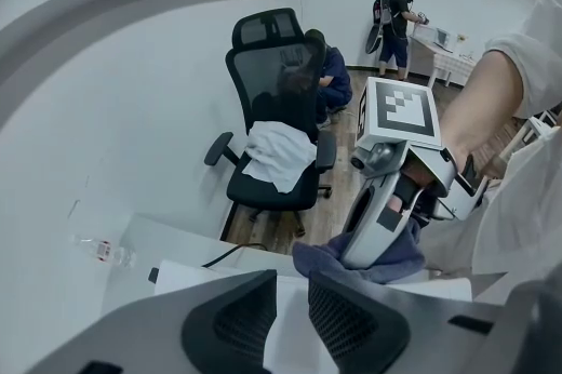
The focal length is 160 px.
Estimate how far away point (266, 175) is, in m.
0.927
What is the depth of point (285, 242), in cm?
115.5
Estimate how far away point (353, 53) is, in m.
2.228
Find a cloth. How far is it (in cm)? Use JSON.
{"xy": [282, 150], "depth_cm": 88.2}
